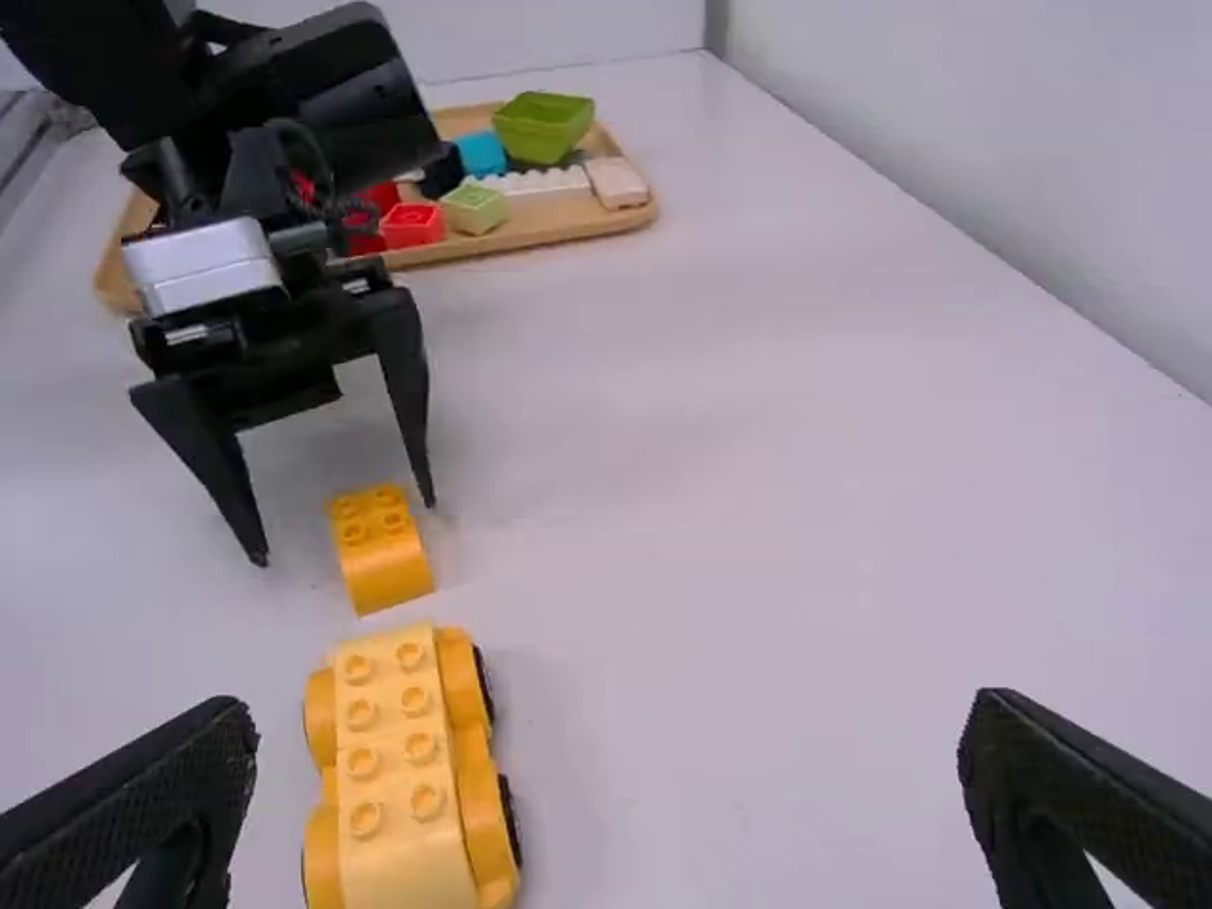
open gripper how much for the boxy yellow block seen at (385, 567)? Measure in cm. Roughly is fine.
Around 3 centimeters, I'd say.
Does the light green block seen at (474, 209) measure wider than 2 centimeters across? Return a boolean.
true
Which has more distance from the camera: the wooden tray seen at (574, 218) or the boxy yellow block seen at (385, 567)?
Probably the wooden tray.
